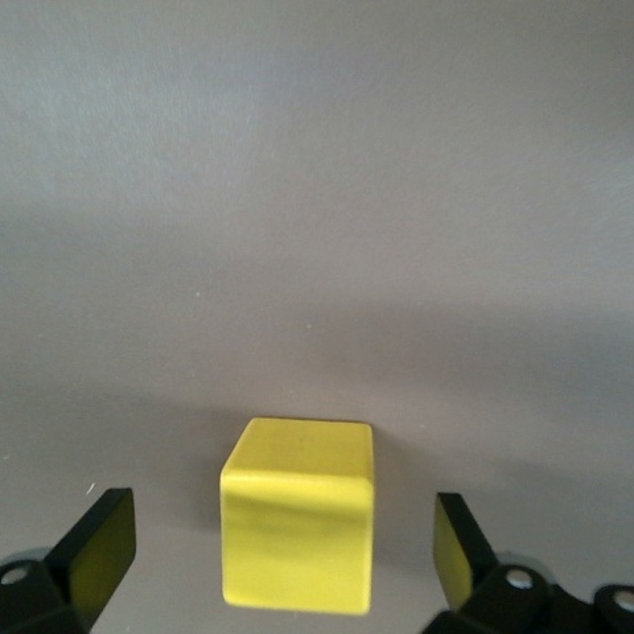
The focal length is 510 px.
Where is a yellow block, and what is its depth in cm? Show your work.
Pixel: (297, 482)
Edges: (221, 516), (373, 516)
Apparent size = 373 - 221 = 152 px
Real size ≈ 5.0 cm
Depth = focal length · real size / apparent size = 510 · 5.0 / 152 = 16.8 cm
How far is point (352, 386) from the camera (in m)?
0.207
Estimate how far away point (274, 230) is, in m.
0.197
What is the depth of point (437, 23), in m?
0.180
